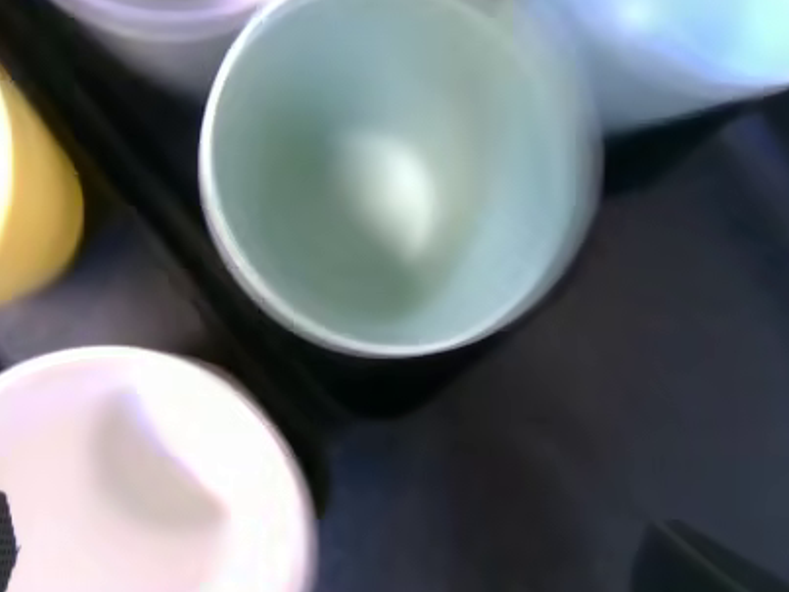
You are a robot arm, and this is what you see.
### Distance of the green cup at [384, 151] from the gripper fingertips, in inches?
5.5 inches.

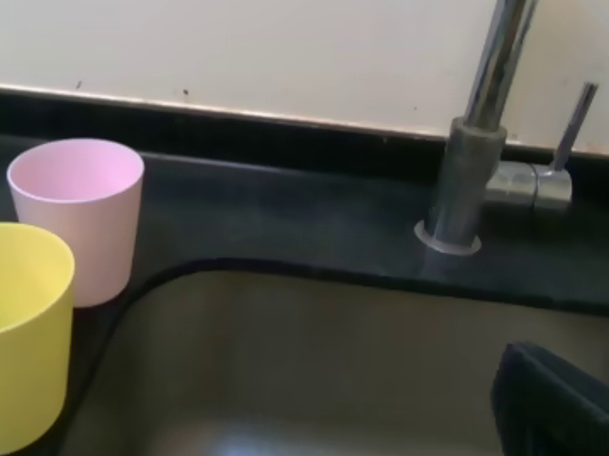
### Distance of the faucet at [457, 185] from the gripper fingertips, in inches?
13.1 inches.

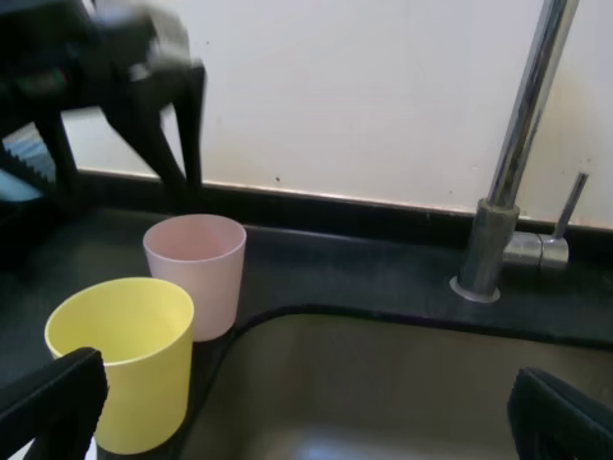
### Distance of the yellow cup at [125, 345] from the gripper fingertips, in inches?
8.7 inches.

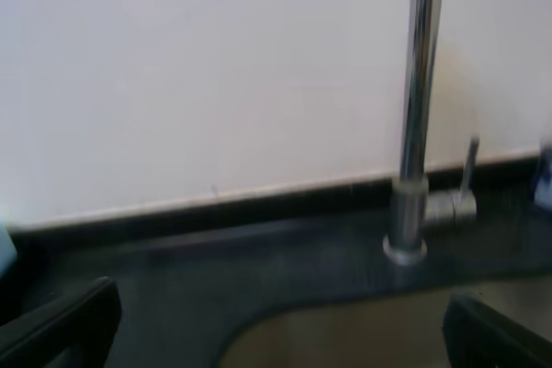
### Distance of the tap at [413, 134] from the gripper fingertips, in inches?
10.3 inches.

